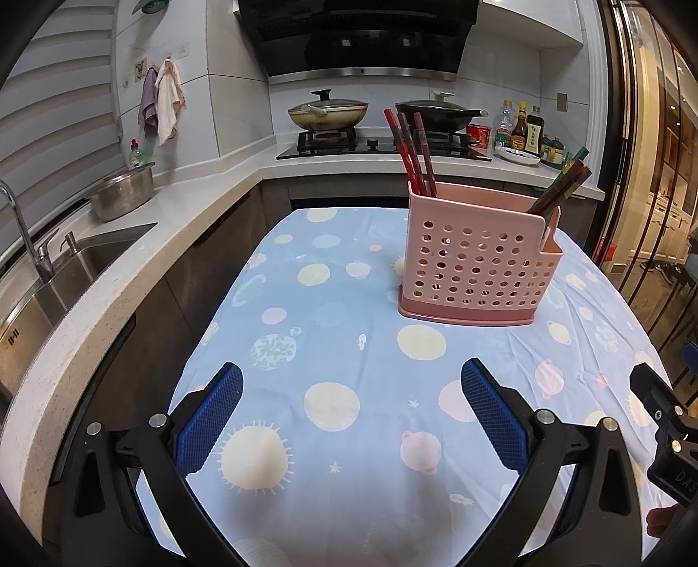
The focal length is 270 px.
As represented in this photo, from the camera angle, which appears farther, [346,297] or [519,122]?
[519,122]

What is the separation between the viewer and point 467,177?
0.746 metres

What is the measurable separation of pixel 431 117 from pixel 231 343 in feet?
3.160

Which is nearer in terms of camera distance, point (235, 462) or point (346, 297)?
point (235, 462)

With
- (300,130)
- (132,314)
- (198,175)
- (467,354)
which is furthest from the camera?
(300,130)

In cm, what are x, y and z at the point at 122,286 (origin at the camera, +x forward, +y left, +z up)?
(28.3, 32.6, -0.5)

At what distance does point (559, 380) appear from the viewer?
0.215 m

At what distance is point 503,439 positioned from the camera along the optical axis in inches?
2.72

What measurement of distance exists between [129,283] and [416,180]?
0.404 m

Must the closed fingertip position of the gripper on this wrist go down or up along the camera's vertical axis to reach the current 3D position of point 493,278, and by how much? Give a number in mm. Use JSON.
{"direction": "up", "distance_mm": 40}

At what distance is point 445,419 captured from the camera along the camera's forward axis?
20.6cm

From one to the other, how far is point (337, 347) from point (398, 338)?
6.7cm

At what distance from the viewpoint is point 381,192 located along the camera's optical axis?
80.1cm

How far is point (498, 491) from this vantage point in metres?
0.143

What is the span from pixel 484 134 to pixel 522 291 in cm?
110.2

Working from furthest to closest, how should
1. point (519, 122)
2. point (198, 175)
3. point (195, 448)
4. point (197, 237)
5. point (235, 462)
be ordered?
point (519, 122) → point (198, 175) → point (197, 237) → point (235, 462) → point (195, 448)

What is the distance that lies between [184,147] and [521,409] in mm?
1026

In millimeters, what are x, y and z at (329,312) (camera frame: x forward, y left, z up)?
(320, 24, -35)

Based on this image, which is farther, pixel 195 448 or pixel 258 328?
pixel 258 328

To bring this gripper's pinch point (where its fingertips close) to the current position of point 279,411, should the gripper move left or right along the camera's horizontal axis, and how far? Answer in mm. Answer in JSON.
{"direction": "left", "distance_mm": 63}

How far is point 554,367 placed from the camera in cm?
23.0

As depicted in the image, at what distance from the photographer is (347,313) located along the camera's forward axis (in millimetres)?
317

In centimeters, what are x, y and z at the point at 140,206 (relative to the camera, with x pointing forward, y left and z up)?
(62.1, 64.7, 23.8)

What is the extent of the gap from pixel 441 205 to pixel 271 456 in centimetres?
26.2

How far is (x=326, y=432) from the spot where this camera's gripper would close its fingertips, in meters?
0.118

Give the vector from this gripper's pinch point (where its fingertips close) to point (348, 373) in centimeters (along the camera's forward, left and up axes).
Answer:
(12.1, 0.1, -5.2)

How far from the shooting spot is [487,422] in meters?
0.083
